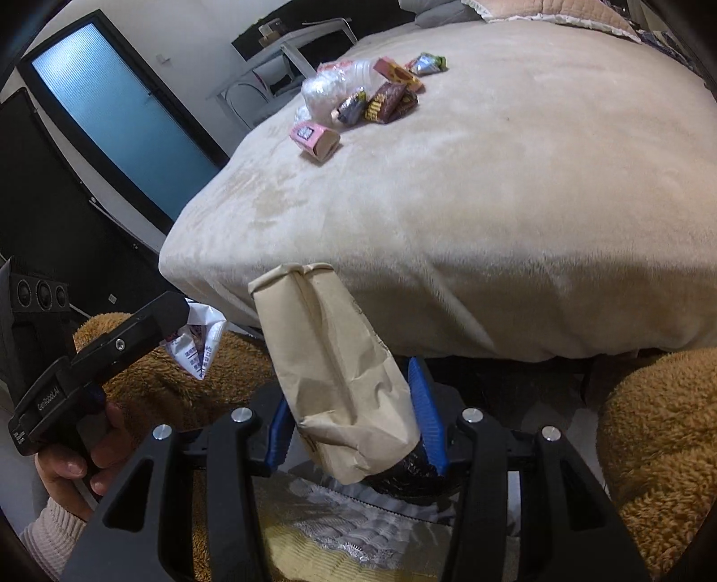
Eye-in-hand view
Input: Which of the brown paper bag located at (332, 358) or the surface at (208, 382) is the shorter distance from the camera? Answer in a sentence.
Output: Of the brown paper bag located at (332, 358) and the surface at (208, 382), the lower depth value goes to the brown paper bag located at (332, 358).
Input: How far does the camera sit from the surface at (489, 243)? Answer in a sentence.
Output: The camera's distance to the surface at (489, 243) comes out to 5.7 in.
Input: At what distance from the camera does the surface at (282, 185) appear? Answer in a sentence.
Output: The camera is separated from the surface at (282, 185) by 10.3 in.
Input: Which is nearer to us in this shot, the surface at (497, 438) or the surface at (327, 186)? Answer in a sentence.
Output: In this photo, of the surface at (497, 438) and the surface at (327, 186), the one closer to the camera is the surface at (497, 438).
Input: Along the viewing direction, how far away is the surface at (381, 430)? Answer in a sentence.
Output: The camera sees the surface at (381, 430) at a depth of 3.5 in.
